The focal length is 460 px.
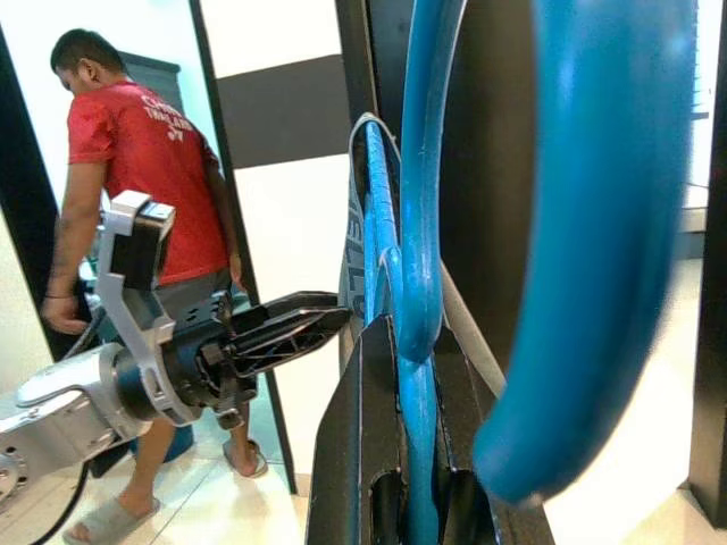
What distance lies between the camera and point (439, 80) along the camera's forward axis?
6.9cm

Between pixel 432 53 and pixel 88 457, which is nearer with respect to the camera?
pixel 432 53

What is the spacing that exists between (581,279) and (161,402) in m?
0.25

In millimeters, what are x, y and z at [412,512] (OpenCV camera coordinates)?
(7, 36, 66)

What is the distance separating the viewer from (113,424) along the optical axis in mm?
257

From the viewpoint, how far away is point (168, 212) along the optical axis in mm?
266

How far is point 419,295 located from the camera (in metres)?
0.07

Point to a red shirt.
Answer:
[148,148]

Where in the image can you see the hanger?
[420,170]

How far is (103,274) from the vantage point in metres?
0.24

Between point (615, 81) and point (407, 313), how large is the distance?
41 mm

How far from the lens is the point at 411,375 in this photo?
7.4 cm

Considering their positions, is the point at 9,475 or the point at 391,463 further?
the point at 9,475

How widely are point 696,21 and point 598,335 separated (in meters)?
0.04

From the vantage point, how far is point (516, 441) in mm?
56

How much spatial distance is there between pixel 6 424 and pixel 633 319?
304 millimetres

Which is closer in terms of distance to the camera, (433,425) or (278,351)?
(433,425)

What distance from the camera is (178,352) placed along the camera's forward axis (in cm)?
25.5

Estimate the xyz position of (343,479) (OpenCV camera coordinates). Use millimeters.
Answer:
(-3, 29, 62)
